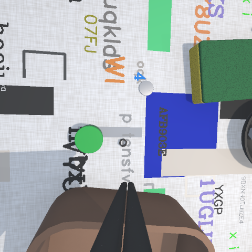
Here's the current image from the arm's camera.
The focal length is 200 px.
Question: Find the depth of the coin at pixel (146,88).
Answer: Roughly 26.0 cm.

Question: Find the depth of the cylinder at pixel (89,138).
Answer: Roughly 23.2 cm.

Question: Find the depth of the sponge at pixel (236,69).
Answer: Roughly 23.9 cm.

